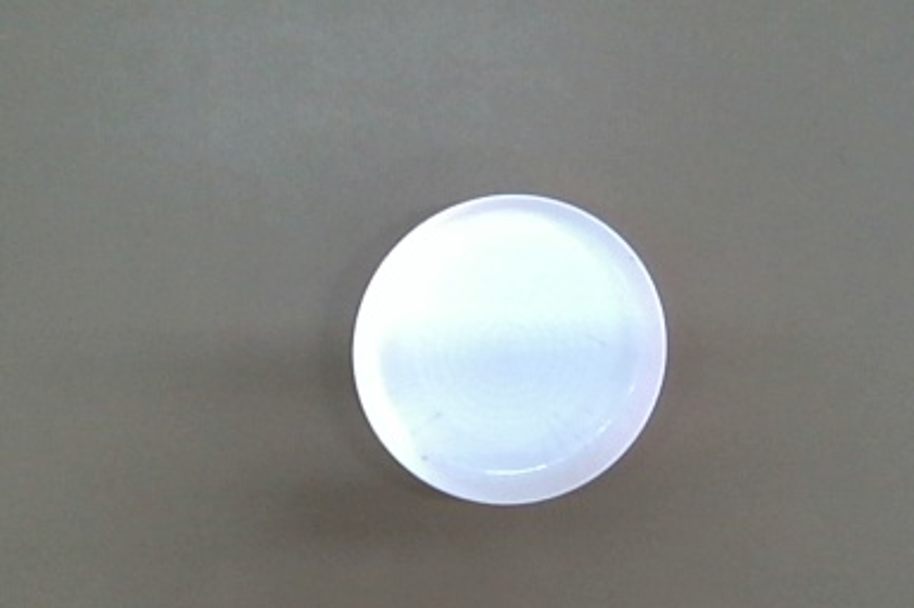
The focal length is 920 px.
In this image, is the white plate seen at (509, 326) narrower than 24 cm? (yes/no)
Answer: yes
